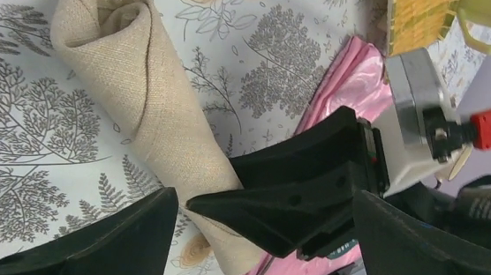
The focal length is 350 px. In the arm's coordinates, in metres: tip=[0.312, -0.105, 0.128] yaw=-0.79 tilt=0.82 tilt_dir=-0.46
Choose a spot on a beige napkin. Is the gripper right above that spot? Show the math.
Beige napkin: at (109, 35)
Spot straight below the gripper: (171, 131)
Gap right in the image: about -0.019 m
Gap up in the image: about 0.056 m
Image right, in the arm's axes = (cos(yaw), sin(yaw)) = (cos(-0.79), sin(-0.79)) = (0.704, -0.710)
Image up, in the arm's axes = (-sin(yaw), cos(yaw)) = (0.710, 0.704)
Move = gap right * image right + gap up * image up = -0.019 * (0.704, -0.710) + 0.056 * (0.710, 0.704) = (0.026, 0.053) m
New position = tip + move = (0.312, -0.105) + (0.026, 0.053) = (0.338, -0.052) m
Length of the move = sqrt(0.026^2 + 0.053^2) = 0.059 m
Lined up (within 0.02 m)? 0.059 >= 0.02, so no
